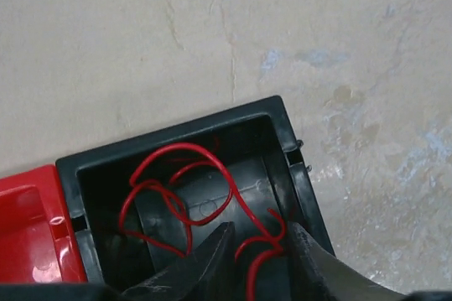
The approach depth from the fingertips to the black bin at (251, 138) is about 3 in.
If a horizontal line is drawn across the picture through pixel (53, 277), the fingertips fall above it.
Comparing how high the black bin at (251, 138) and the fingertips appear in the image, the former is higher.
